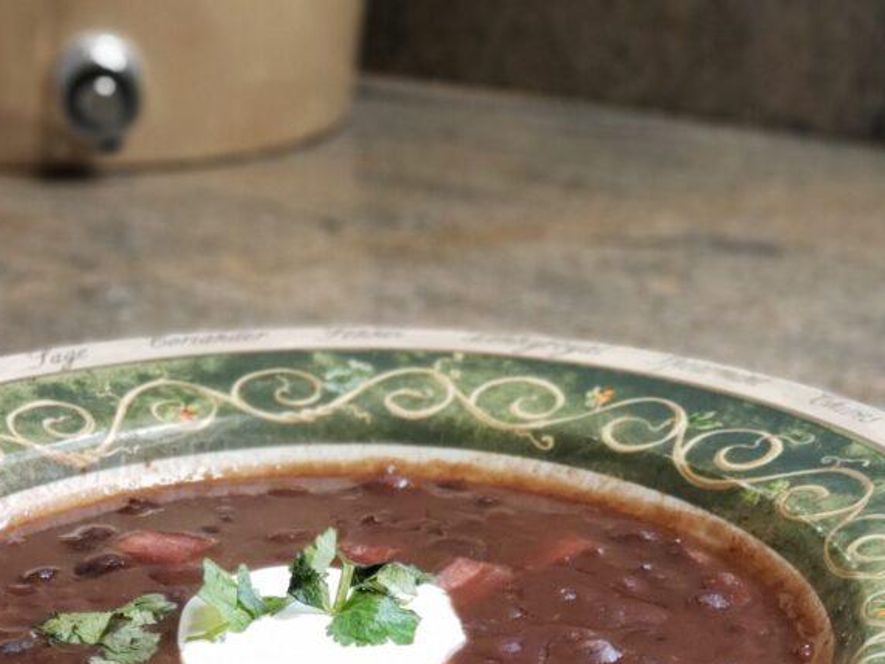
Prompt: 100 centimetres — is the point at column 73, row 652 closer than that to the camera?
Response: Yes

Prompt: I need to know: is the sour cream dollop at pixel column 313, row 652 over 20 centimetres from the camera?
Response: Yes

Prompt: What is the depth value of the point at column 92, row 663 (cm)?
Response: 51.6 centimetres

